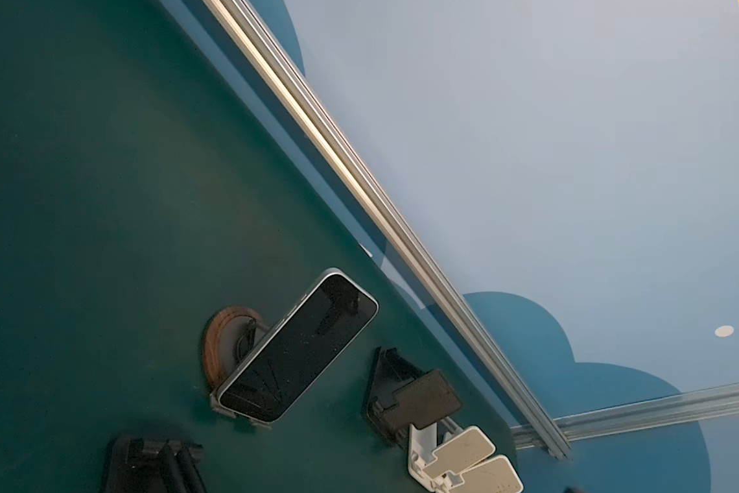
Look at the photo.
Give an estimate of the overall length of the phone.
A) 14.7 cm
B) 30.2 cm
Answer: A
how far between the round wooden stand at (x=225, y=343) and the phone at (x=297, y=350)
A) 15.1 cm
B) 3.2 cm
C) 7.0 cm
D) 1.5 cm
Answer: C
